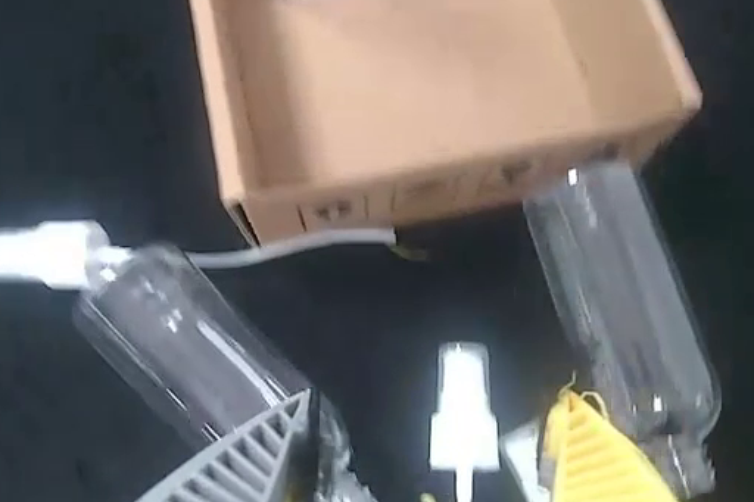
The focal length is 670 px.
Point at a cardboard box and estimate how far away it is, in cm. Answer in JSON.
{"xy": [432, 72], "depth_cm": 28.0}
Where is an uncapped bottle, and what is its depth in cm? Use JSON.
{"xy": [190, 339], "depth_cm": 20.9}
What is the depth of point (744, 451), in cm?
23.8
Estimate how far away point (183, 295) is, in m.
0.212
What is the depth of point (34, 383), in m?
0.251
